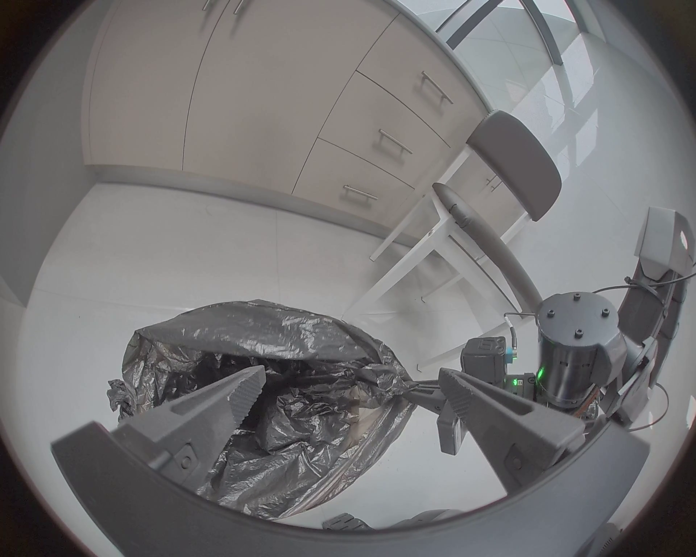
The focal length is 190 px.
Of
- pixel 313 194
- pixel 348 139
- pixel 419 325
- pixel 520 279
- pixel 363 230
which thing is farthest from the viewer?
pixel 363 230

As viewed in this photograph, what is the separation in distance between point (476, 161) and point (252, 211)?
958mm

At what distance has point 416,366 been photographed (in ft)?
2.030

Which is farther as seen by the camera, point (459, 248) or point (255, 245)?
point (255, 245)

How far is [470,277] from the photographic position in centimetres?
35.2

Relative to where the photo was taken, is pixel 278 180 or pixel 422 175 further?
pixel 422 175

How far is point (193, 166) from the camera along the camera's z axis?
16.43 inches

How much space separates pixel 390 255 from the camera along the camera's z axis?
0.964 m

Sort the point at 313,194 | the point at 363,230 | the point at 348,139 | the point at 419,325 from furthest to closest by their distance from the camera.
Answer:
the point at 363,230
the point at 419,325
the point at 313,194
the point at 348,139

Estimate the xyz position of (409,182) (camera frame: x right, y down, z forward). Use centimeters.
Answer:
(24.8, -39.1, 68.3)

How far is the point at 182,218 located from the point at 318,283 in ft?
1.622

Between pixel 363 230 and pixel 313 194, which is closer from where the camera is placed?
pixel 313 194

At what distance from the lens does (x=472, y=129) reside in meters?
0.508

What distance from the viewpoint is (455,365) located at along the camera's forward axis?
0.777 metres

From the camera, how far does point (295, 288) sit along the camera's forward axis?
54.9 cm

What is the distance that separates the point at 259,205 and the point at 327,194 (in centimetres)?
27.4

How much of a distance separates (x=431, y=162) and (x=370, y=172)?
0.254 metres

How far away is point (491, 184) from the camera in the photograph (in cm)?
74.5

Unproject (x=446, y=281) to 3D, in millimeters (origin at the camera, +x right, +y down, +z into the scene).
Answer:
(447, 7, 789)

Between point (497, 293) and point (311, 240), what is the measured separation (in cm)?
62.0

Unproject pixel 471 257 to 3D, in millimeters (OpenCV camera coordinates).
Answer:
(246, -44, 332)

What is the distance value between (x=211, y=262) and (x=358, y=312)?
0.432 metres

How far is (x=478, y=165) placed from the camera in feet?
2.165
